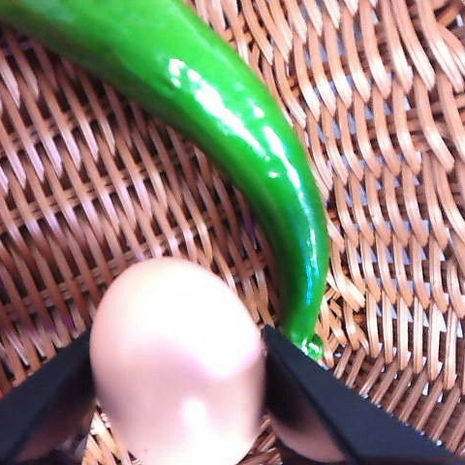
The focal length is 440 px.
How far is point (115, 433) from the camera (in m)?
0.100
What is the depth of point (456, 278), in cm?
12.2
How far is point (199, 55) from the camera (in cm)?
10.1
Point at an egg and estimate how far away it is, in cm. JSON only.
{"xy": [177, 353], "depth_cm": 9.1}
